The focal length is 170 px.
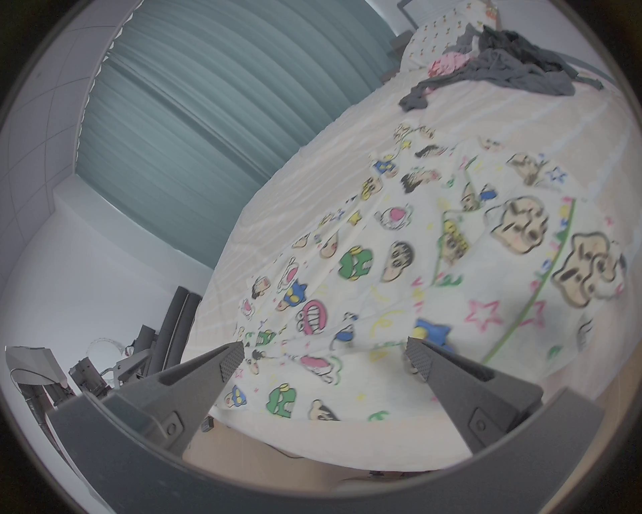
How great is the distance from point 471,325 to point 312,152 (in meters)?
0.903

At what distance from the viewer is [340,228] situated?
0.273 meters

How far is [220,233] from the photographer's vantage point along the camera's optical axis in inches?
73.61

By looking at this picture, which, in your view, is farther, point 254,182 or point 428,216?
point 254,182

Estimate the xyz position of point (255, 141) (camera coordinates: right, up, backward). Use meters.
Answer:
(-0.564, 0.995, -1.262)

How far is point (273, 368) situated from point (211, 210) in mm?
1956

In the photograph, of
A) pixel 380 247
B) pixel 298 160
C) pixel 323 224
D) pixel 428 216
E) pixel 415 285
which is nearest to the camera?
pixel 415 285

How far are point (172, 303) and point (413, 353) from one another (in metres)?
2.484

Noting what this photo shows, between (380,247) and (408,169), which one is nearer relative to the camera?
(380,247)

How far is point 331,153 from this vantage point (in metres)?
0.558

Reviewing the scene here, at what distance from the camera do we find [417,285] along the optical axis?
0.143 metres

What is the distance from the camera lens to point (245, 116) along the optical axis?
110.2 centimetres

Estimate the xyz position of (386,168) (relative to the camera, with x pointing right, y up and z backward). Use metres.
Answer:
(0.114, 0.155, -0.269)

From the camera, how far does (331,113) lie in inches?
45.94

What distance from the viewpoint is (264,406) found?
0.188m

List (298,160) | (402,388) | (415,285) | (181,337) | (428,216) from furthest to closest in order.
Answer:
(181,337) > (298,160) > (428,216) > (415,285) > (402,388)

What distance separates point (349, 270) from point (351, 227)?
7.4 cm

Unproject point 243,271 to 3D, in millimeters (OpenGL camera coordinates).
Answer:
(-250, -44, -532)

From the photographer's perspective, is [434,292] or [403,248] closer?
[434,292]

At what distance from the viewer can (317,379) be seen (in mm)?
161

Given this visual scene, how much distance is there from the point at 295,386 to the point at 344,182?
0.378 meters

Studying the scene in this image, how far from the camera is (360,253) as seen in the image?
0.747 ft

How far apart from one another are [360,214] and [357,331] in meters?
0.175
